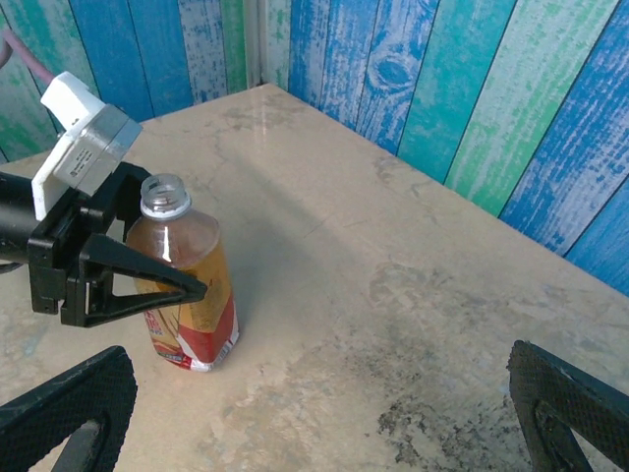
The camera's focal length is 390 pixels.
How far is it from pixel (486, 228) over to pixel (329, 233), in millimeters?
Answer:
around 209 millimetres
Depth of pixel (165, 298) from the viewer, in millimeters?
Answer:
around 250 millimetres
Camera distance of pixel (486, 228), in millimeters?
Answer:
around 508 millimetres
Is it the case that pixel (86, 131) is closer to the camera than pixel (202, 157)? True or false?
Answer:
true
For this image, is pixel (267, 393) less than 200 millimetres away from the camera? True or false?
Answer:
false
Where along the depth axis is pixel (329, 233), counting from the camera, in millimeters?
Answer:
around 484 millimetres
